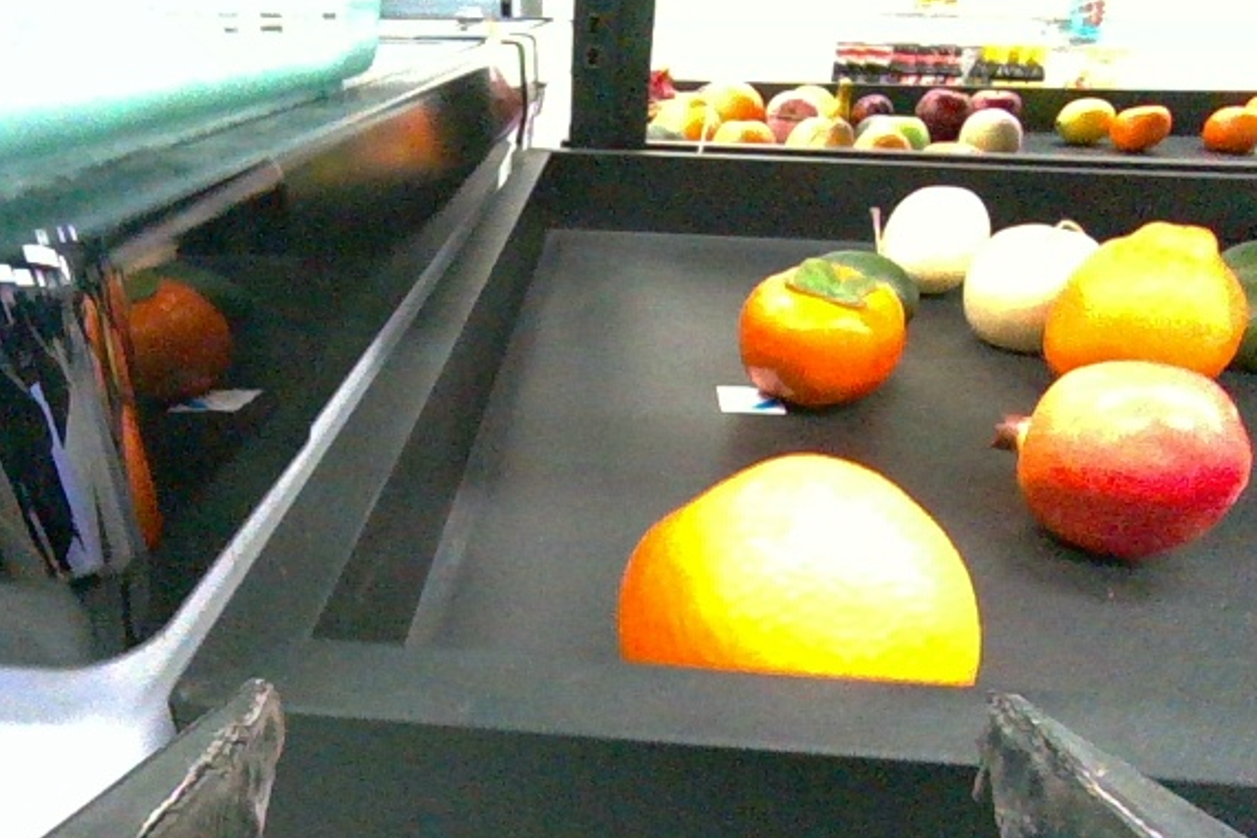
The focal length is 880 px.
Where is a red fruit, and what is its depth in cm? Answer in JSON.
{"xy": [1132, 446], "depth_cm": 30.3}
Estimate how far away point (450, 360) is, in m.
0.361
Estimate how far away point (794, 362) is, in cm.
44.9
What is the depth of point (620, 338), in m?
0.567
